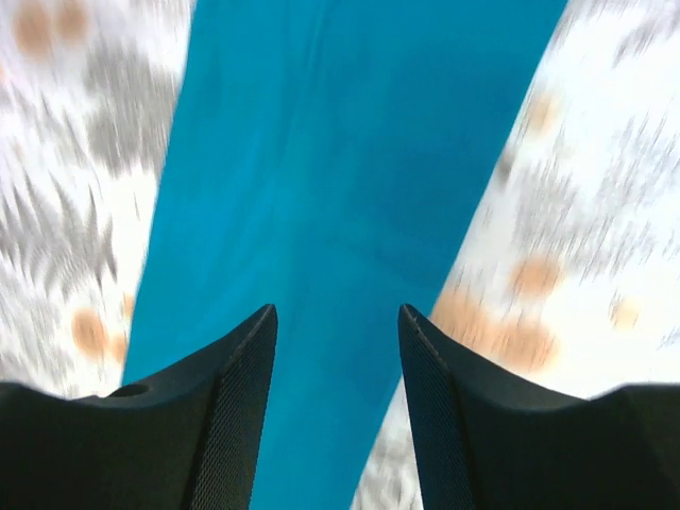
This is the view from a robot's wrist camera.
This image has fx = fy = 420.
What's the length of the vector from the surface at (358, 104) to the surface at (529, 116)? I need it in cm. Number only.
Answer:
8.7
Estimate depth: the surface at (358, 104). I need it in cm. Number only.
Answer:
22.5
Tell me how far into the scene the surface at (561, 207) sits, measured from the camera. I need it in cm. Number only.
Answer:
20.6
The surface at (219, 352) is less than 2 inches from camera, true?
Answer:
No.
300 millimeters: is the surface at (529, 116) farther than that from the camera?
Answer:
No.
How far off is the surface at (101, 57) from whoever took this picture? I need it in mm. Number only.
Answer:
289
